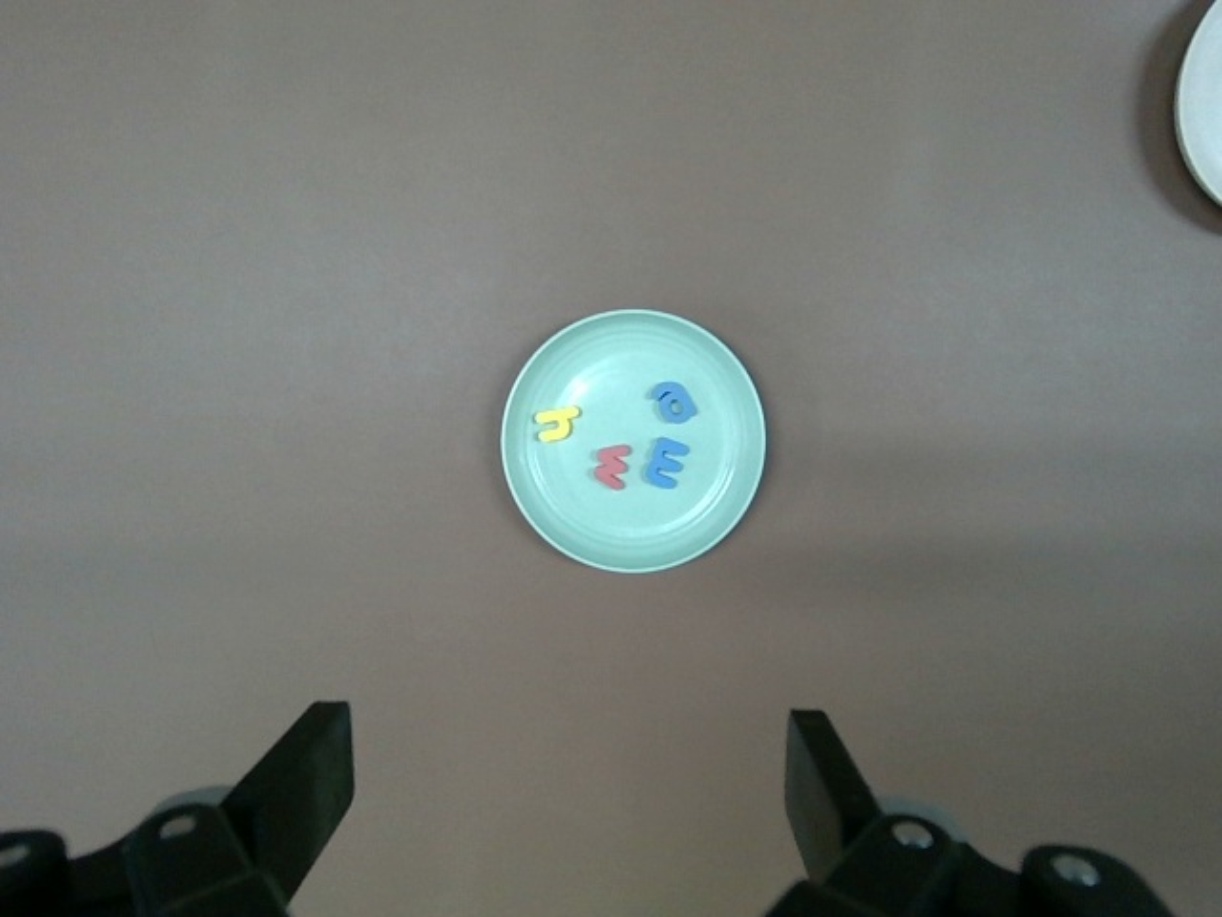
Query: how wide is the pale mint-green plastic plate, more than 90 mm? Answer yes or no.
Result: yes
